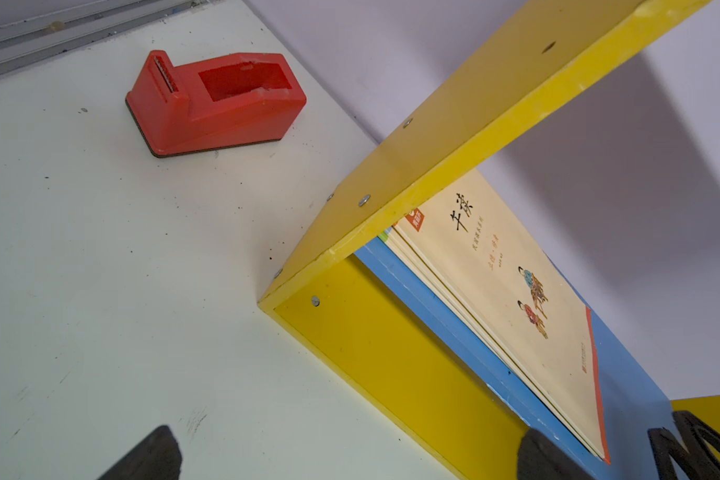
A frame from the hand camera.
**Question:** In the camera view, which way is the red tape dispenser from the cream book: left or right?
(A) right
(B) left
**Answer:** (B) left

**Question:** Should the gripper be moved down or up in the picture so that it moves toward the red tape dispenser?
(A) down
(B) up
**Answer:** (B) up

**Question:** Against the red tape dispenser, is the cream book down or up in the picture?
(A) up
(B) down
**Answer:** (B) down

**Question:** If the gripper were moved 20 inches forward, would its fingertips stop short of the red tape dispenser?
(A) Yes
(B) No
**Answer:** (B) No

